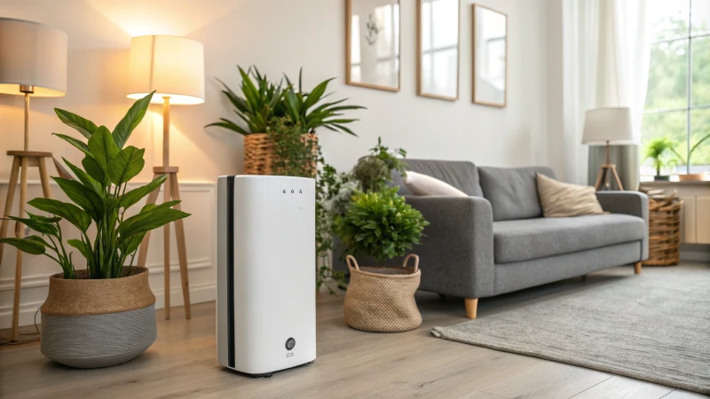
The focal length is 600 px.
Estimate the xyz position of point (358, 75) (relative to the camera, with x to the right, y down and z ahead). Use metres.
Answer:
(0.02, -0.80, 3.89)

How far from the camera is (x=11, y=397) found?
173 cm

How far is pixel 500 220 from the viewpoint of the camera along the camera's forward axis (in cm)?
405

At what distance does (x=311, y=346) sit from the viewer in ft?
6.78

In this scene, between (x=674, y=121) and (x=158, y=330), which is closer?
(x=158, y=330)

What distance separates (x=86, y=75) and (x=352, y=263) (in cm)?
164

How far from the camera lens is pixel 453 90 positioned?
4602 mm

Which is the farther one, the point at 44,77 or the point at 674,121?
the point at 674,121

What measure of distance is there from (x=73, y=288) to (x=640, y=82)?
16.0 ft

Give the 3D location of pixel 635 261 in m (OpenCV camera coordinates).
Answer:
(1.93, 0.42, 4.16)

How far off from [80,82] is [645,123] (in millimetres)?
4706

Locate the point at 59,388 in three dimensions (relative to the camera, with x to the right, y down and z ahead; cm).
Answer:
(-89, 57, 182)

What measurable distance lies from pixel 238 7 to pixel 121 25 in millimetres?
668

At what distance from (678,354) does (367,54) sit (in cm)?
257

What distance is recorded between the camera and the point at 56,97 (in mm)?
2729

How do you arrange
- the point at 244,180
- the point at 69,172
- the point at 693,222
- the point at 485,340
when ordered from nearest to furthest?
the point at 244,180
the point at 485,340
the point at 69,172
the point at 693,222

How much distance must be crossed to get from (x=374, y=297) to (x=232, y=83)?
1501mm

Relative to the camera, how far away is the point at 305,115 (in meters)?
3.18

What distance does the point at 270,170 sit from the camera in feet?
9.69

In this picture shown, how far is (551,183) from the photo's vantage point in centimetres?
443

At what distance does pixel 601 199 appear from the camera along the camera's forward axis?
175 inches

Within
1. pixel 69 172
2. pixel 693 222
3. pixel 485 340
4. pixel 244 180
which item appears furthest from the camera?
pixel 693 222

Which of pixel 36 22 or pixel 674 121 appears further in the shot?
pixel 674 121
